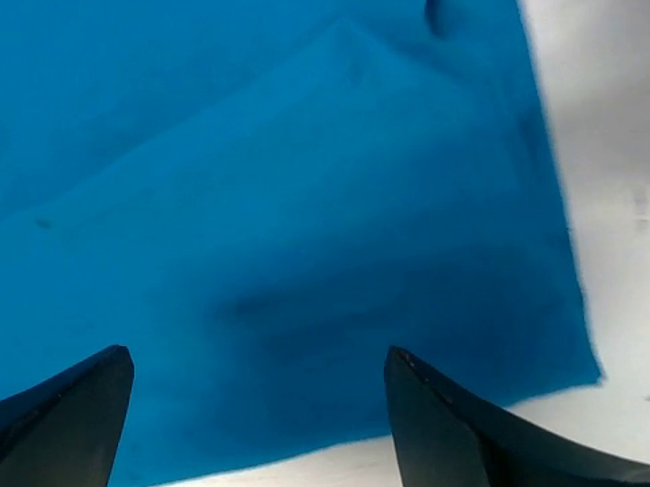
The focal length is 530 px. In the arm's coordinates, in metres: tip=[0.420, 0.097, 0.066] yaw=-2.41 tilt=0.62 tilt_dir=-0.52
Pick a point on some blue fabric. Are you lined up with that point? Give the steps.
Blue fabric: at (257, 179)
Where the gripper would land if it went straight down: (293, 303)
Offset right in the image: about -0.014 m
Offset up in the image: about 0.046 m
Image right, in the arm's axes = (cos(yaw), sin(yaw)) = (cos(-2.41), sin(-2.41)) = (-0.744, -0.668)
Image up, in the arm's axes = (-sin(yaw), cos(yaw)) = (0.668, -0.744)
Move = offset right * image right + offset up * image up = -0.014 * (-0.744, -0.668) + 0.046 * (0.668, -0.744) = (0.041, -0.025) m
Goal = tip + move = (0.420, 0.097) + (0.041, -0.025) = (0.461, 0.072) m
Distance to move = sqrt(0.041^2 + (-0.025)^2) = 0.048 m
Lined up (within 0.02 m)? 0.048 >= 0.02, so no
